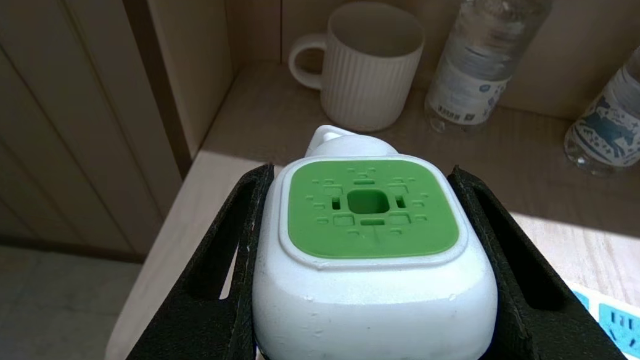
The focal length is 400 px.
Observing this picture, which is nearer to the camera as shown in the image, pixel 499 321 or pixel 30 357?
pixel 499 321

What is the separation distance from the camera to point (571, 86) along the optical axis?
0.424 meters

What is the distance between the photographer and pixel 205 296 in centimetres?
9.0

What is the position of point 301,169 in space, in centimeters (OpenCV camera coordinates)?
(-0.5, -0.3, 10.6)

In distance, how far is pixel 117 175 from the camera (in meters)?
0.753

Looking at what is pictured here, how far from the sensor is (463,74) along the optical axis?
358mm

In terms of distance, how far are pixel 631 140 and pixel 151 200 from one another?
2.536 ft

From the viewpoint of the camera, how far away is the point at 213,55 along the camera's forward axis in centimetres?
36.9

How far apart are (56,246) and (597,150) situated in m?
1.221

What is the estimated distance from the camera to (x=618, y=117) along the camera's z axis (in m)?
0.352

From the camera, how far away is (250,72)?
45.1 cm

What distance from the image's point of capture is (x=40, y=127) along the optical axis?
0.666m

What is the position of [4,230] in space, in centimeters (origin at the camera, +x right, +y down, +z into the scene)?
(-82.2, 13.3, 104.2)

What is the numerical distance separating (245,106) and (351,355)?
370 mm

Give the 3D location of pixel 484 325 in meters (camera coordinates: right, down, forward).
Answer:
(0.033, 0.029, 0.079)

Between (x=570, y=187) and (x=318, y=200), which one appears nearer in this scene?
(x=318, y=200)

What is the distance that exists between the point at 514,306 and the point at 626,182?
425 mm

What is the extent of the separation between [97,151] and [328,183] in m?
0.716

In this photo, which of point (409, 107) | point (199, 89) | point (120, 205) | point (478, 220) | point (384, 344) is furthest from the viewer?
point (120, 205)

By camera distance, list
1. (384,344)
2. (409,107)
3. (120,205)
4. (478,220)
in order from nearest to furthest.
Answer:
(384,344) → (478,220) → (409,107) → (120,205)

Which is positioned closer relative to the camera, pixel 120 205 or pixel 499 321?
pixel 499 321

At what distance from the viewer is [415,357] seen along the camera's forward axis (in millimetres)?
77

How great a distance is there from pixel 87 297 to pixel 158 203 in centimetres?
40.8
